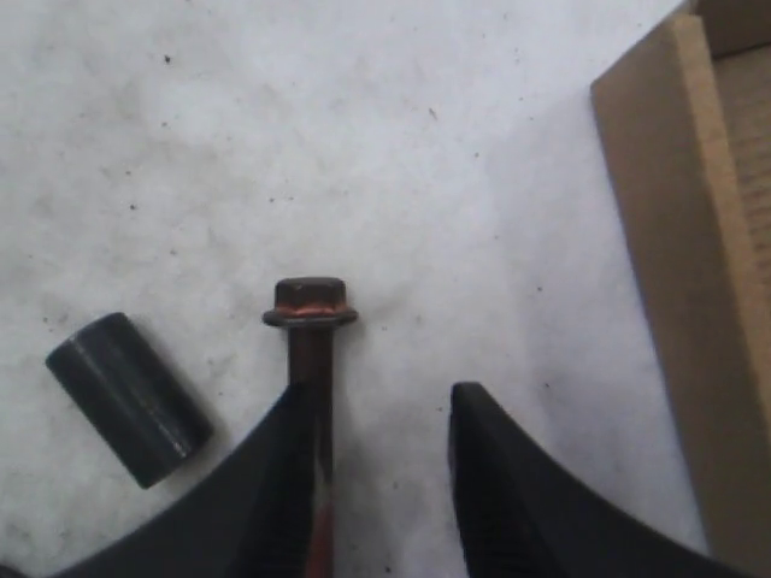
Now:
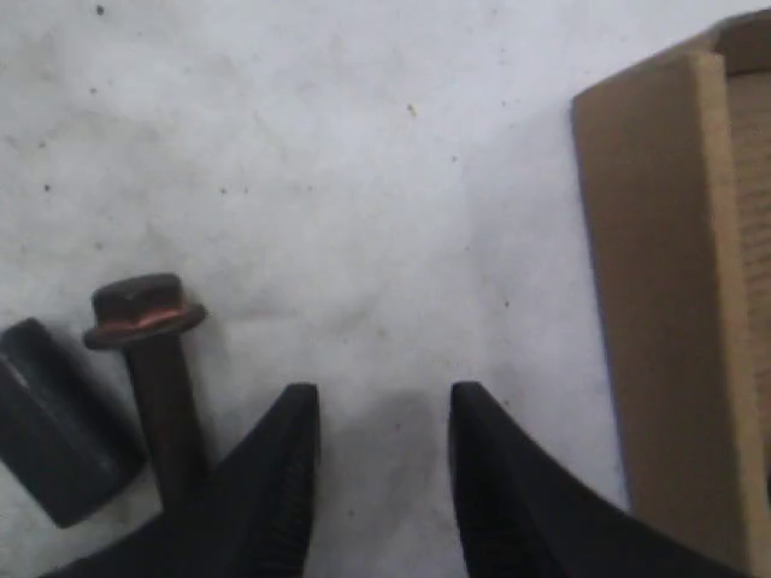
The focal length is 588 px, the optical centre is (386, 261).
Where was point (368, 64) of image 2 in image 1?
[390, 78]
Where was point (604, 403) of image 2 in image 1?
[655, 386]
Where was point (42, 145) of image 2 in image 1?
[128, 172]
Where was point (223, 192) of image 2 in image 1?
[272, 200]
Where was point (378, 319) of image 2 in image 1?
[415, 307]
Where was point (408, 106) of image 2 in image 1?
[430, 110]
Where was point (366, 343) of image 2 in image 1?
[405, 329]
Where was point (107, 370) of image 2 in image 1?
[183, 356]
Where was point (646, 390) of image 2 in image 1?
[685, 364]
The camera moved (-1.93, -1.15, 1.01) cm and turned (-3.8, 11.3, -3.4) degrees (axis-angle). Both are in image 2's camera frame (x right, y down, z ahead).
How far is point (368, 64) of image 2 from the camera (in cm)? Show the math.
In image 1: (390, 78)
Lens distortion: small
With the camera's turn undone = (390, 78) rotated by (3.8, -11.3, 3.4) degrees = (284, 28)
Disparity in x = 284 - 368 = -84 px
Pixels from centre = 284 - 386 = -102 px
Depth = (focal length * move right - pixels from centre * move ahead) / disparity = (588 * (-1.93) - (-102) * 1.01) / (-84) = (-1134.84 - (-103.02)) / (-84) = -1031.82 / (-84) = 12.3 cm
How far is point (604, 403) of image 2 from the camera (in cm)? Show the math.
In image 1: (655, 386)
Lens distortion: small
With the camera's turn undone = (655, 386) rotated by (3.8, -11.3, 3.4) degrees = (517, 350)
Disparity in x = 517 - 604 = -87 px
Pixels from centre = 517 - 386 = 131 px
Depth = (focal length * move right - pixels from centre * move ahead) / disparity = (588 * (-1.93) - 131 * 1.01) / (-87) = (-1134.84 - 132.31) / (-87) = -1267.15 / (-87) = 14.6 cm
